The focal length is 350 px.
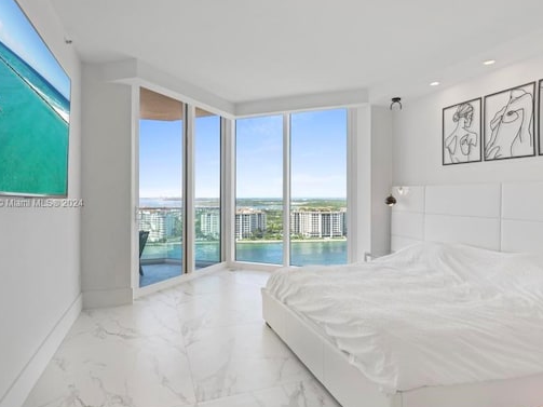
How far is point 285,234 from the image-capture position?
18.0ft

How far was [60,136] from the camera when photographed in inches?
103

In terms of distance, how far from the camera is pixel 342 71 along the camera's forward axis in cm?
377

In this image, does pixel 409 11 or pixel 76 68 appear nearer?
pixel 409 11

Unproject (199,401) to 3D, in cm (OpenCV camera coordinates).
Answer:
(-41, 114, 205)

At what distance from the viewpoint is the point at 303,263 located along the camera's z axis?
5.50 m

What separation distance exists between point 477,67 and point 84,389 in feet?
12.8

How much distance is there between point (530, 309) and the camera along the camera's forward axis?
1.97m

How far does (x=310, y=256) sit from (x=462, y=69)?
3294mm

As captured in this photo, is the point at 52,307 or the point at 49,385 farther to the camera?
the point at 52,307

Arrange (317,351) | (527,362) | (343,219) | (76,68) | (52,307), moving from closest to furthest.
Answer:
(527,362) → (317,351) → (52,307) → (76,68) → (343,219)

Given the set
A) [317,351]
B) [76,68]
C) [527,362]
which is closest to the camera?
[527,362]

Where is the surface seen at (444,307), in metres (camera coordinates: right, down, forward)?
(1.03, 0.62, 2.05)

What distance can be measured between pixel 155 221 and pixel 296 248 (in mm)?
2167

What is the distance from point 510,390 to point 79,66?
14.0ft

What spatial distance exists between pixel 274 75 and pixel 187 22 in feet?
4.43

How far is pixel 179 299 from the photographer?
402cm

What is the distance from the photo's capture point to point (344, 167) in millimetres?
5035

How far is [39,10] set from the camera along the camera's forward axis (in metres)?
2.39

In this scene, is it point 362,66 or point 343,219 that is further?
point 343,219

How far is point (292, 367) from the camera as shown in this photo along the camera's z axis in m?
2.43

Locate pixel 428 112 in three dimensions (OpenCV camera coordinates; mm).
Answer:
(1800, -1039, 3951)

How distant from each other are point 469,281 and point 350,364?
4.57 feet
